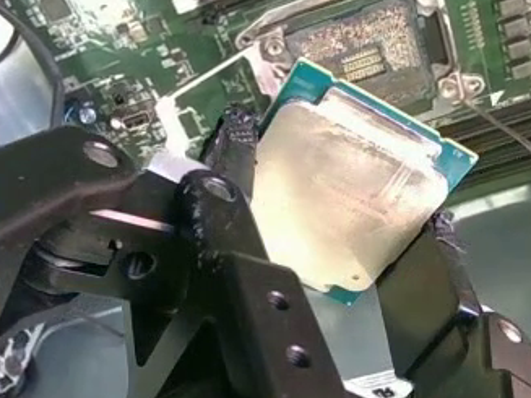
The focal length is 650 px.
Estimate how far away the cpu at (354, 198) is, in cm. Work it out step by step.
Physical span ~ 4.2 cm
Edges: (258, 143), (417, 234)
Span in pixels = sqrt((417 - 258)**2 + (234 - 143)**2) = 183 px
Distance from the camera = focal length * physical span / span in pixels = 650 * 4.2 / 183 = 14.9 cm
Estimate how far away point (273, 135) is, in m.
0.134
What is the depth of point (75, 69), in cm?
30.4
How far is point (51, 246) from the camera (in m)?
0.099
